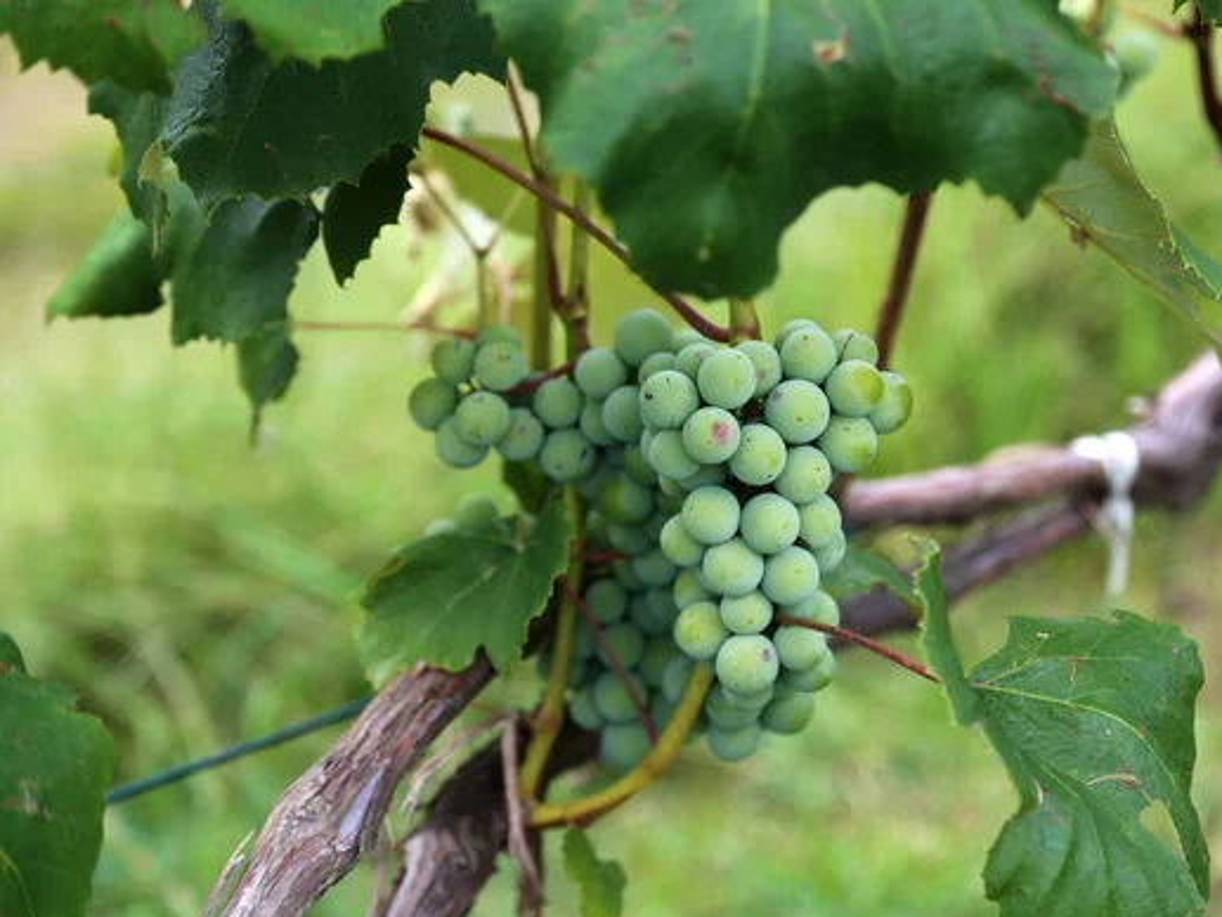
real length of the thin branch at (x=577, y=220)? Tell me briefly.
About 8.2 centimeters, I think.
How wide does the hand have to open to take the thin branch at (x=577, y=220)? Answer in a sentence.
I'd put it at 0.3 centimeters.
